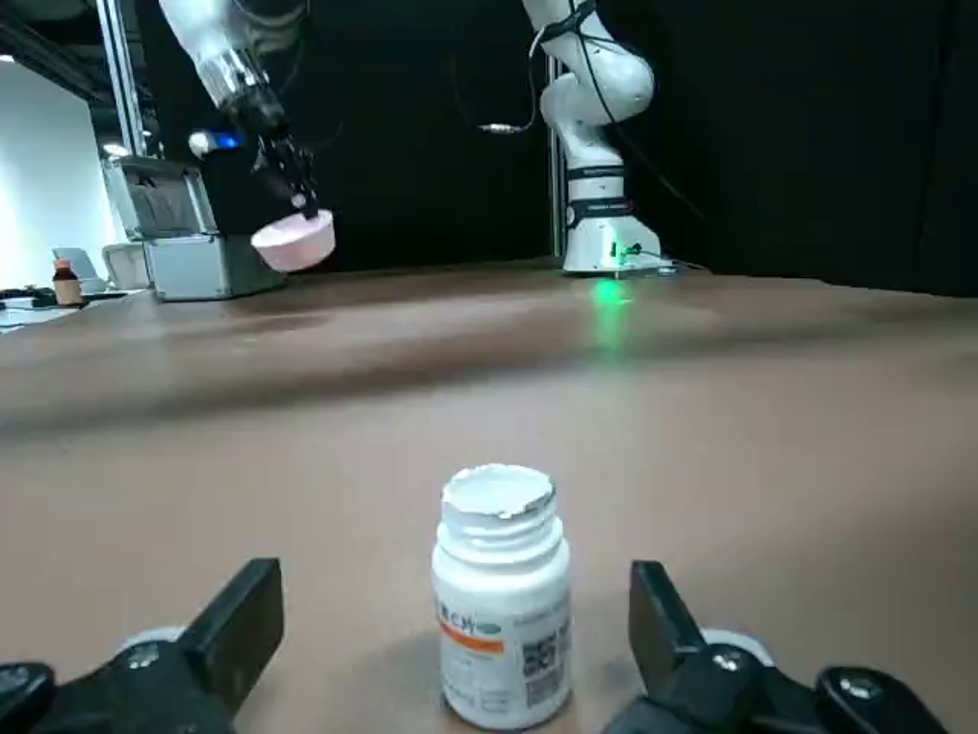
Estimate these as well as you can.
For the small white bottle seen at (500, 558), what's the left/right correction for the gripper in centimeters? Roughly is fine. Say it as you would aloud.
Right one centimetre.

